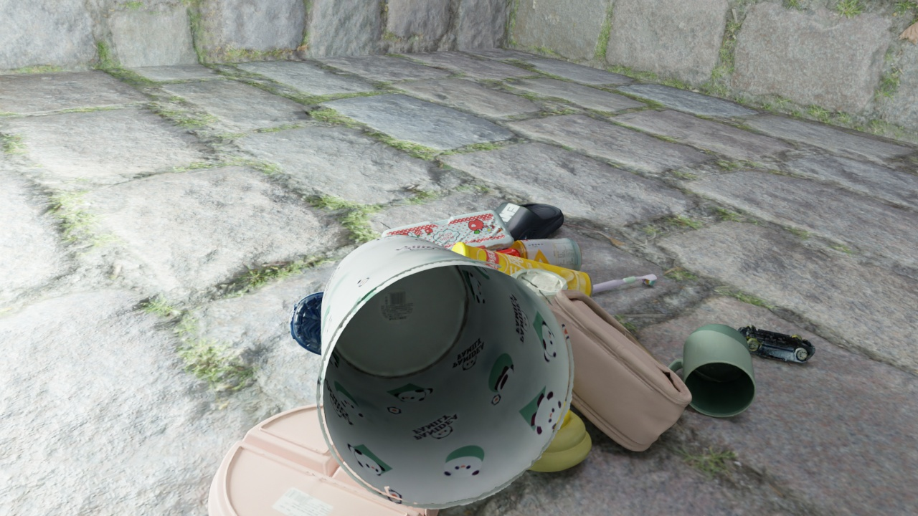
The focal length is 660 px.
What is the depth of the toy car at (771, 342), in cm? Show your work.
Edges: (738, 331), (814, 347)
True size across the view ~ 11.3 cm
Apparent size = sqrt((814 - 738)**2 + (347 - 331)**2) = 78 px
Depth = focal length * true size / apparent size = 660 * 11.3 / 78 = 95.6 cm
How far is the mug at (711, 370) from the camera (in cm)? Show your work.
Edges: (711, 324), (711, 416)
True size across the view ~ 12.0 cm
Apparent size = 416 - 324 = 92 px
Depth = focal length * true size / apparent size = 660 * 12.0 / 92 = 86.1 cm
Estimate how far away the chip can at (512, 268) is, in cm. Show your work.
Edges: (450, 247), (592, 285)
True size across the view ~ 21.4 cm
Apparent size = sqrt((592 - 450)**2 + (285 - 247)**2) = 147 px
Depth = focal length * true size / apparent size = 660 * 21.4 / 147 = 96.1 cm
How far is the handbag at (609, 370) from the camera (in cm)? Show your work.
Edges: (546, 296), (680, 416)
True size across the view ~ 22.5 cm
Apparent size = sqrt((680 - 546)**2 + (416 - 296)**2) = 180 px
Depth = focal length * true size / apparent size = 660 * 22.5 / 180 = 82.5 cm
